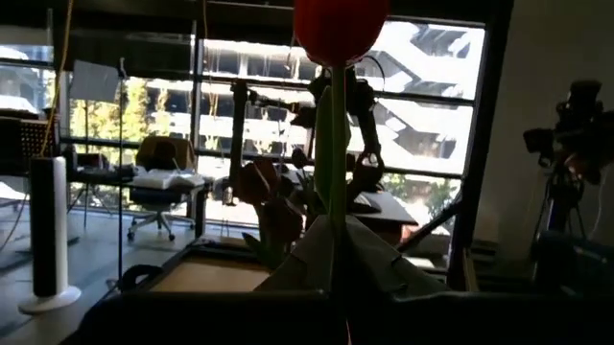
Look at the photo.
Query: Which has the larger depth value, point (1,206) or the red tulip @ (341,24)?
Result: point (1,206)
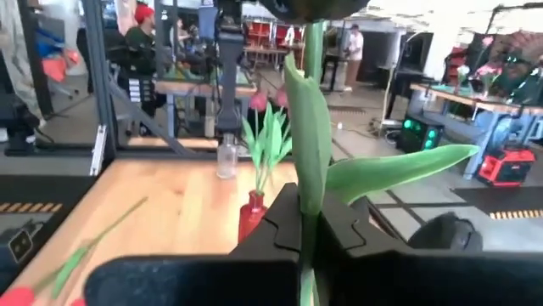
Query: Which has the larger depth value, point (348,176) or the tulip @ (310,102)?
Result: point (348,176)
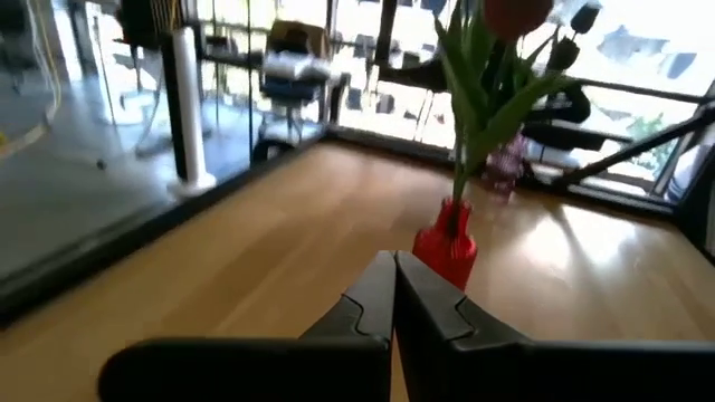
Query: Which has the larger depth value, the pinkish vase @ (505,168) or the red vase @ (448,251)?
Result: the pinkish vase
